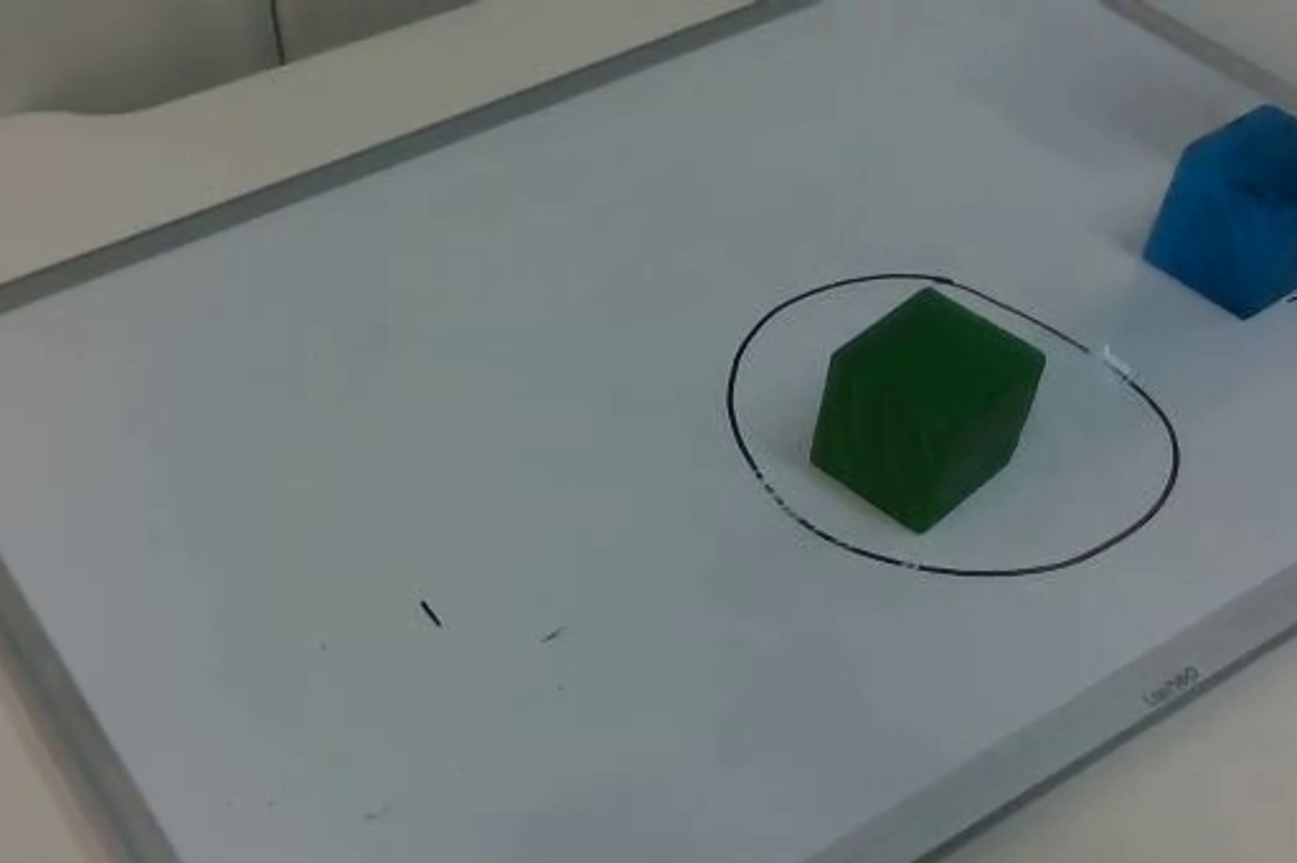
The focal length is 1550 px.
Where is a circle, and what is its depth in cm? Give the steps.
Location: (1095, 470)
Edge pixels: (742, 340), (1141, 528)
Span in pixels = sqrt((1141 - 742)^2 + (528 - 340)^2) = 441 px
Real span: about 15.6 cm
Distance from the camera = focal length * real span / span in pixels = 1550 * 15.6 / 441 = 54.8 cm
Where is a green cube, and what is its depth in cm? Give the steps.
Location: (930, 394)
Edge pixels: (868, 500), (975, 316)
Span in pixels = sqrt((975 - 868)^2 + (500 - 316)^2) = 213 px
Real span: about 6.7 cm
Distance from the camera = focal length * real span / span in pixels = 1550 * 6.7 / 213 = 48.8 cm
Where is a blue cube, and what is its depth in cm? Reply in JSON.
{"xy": [1239, 222], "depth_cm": 56.3}
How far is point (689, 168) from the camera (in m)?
0.652
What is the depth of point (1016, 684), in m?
0.476
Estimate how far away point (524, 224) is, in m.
0.630
